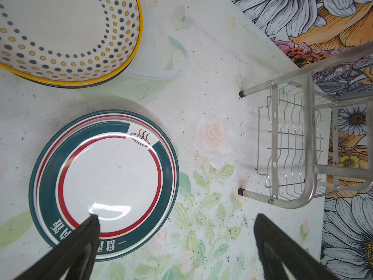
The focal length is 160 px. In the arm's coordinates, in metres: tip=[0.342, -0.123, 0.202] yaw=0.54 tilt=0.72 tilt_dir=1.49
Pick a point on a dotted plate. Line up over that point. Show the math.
Dotted plate: at (56, 36)
Spot straight below the gripper: (125, 179)
Offset right in the image ≈ -0.096 m
Offset up in the image ≈ 0.180 m
Image right, in the arm's axes = (cos(yaw), sin(yaw)) = (cos(0.54), sin(0.54)) = (0.858, 0.514)
Image up, in the arm's axes = (-sin(yaw), cos(yaw)) = (-0.514, 0.858)
Move = offset right · image right + offset up · image up = -0.096 · (0.858, 0.514) + 0.180 · (-0.514, 0.858) = (-0.175, 0.105) m
Goal = tip + move = (0.342, -0.123) + (-0.175, 0.105) = (0.167, -0.018) m
Distance to move = √((-0.175)² + 0.105²) = 0.204 m
Lined up before the move (within 0.02 m)? 0.204 ≥ 0.02, so no
